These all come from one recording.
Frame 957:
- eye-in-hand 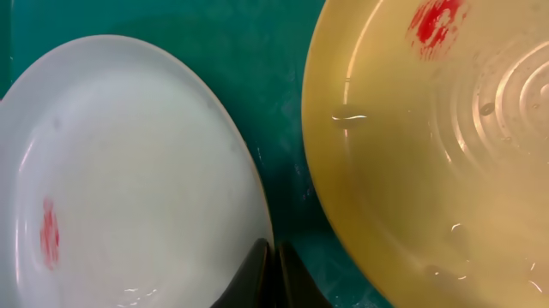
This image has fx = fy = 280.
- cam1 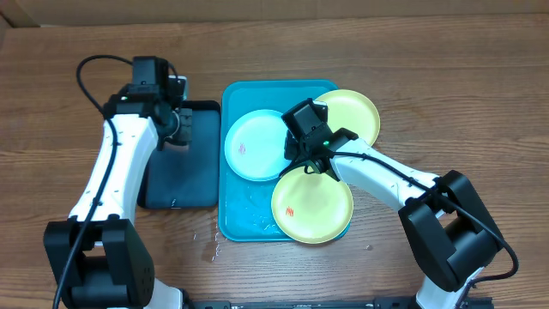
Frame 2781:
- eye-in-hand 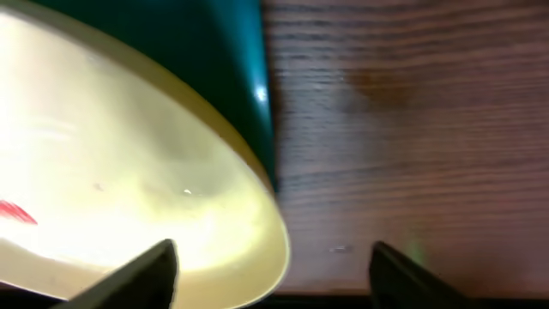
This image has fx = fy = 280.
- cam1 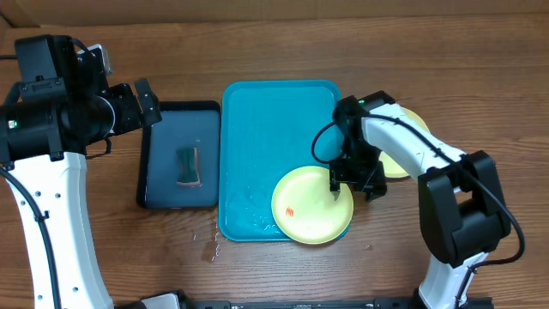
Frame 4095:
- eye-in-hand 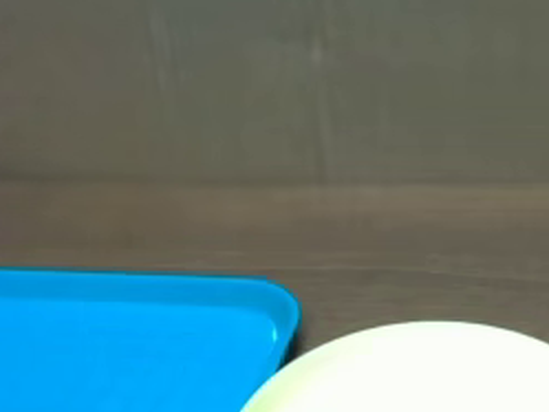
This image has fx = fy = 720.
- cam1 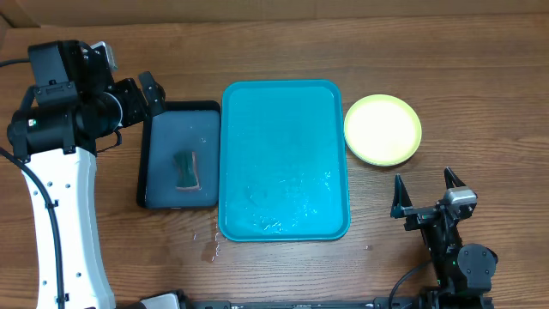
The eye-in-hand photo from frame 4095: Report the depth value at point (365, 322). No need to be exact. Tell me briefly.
About 18 in from the camera.

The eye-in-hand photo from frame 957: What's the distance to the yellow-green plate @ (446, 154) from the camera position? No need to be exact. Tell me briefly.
Roughly 4 in from the viewpoint.

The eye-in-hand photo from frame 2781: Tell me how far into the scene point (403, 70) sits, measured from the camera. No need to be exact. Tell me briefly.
Somewhere near 4 in.

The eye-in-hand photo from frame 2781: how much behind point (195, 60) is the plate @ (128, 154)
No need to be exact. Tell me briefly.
The plate @ (128, 154) sits 1 in further back.

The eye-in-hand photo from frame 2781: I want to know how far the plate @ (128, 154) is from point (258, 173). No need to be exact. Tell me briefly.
roughly 2 in

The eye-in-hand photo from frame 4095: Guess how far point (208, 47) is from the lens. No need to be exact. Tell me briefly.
About 25 in from the camera.

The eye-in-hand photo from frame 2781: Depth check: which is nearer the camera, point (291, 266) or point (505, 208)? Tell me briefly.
Closer: point (505, 208)

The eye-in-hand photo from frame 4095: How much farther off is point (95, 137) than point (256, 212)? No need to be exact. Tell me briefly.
It's 4 in farther away.

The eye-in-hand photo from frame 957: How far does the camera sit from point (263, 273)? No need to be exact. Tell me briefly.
It's about 3 in away.

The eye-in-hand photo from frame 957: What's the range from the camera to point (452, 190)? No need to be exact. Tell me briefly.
Maybe 4 in.

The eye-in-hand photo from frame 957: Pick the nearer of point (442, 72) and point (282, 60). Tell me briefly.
It looks like point (442, 72) is nearer.

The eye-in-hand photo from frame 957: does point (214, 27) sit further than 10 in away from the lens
no

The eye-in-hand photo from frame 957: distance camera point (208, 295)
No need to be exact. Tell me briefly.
Roughly 4 in.

